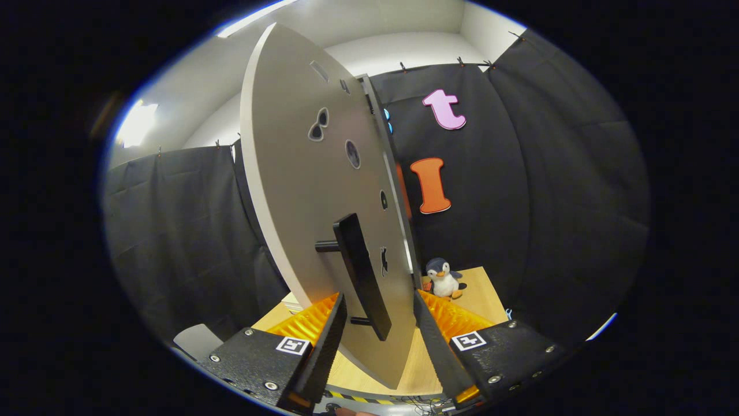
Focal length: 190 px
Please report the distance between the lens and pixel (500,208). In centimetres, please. 80.9 cm.
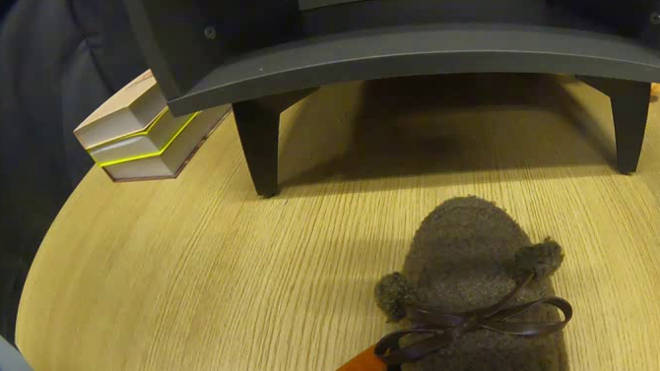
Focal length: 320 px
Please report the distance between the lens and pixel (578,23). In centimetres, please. 17.9 cm.
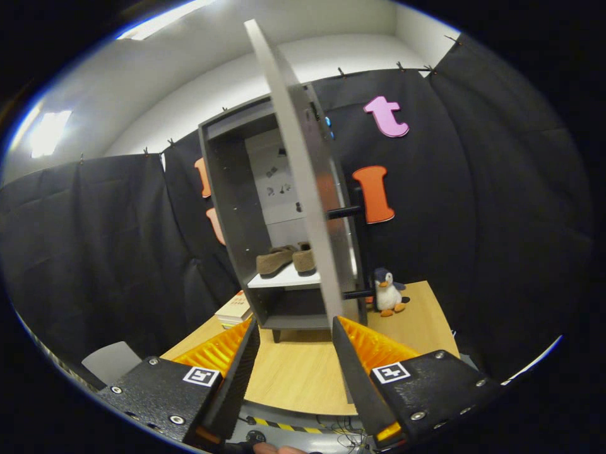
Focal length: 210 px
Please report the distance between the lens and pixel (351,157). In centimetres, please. 93.3 cm.
